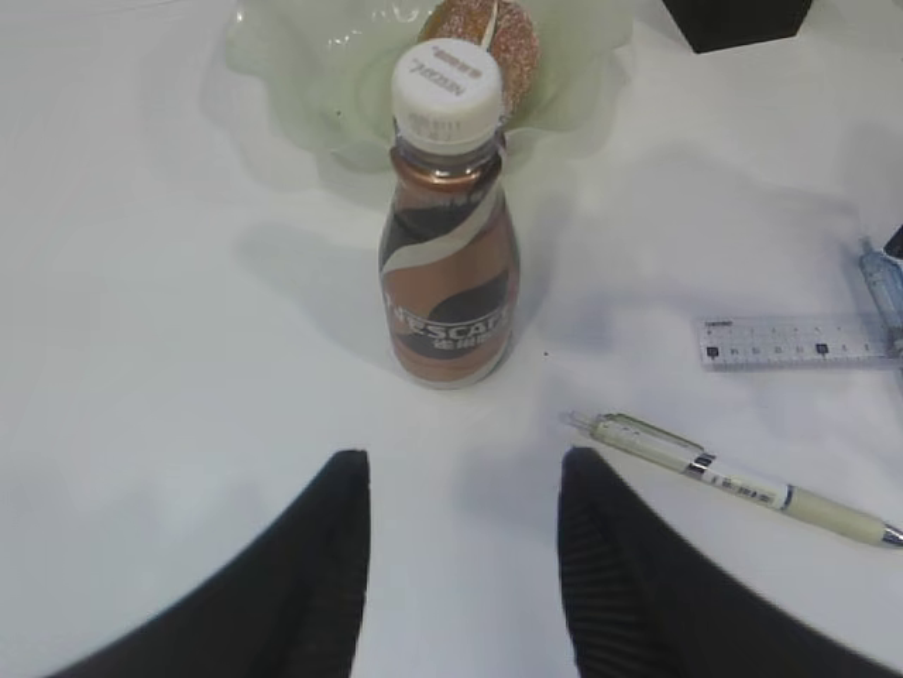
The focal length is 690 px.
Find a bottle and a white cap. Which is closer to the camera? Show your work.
Bottle: at (449, 264), depth ≈ 24.4 cm
White cap: at (446, 81), depth ≈ 19.6 cm
Compare the depths: 19.6 < 24.4
Closer: white cap
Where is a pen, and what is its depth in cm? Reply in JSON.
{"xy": [622, 431], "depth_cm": 30.9}
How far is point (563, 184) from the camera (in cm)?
39.2
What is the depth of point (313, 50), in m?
0.423
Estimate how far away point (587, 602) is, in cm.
10.1
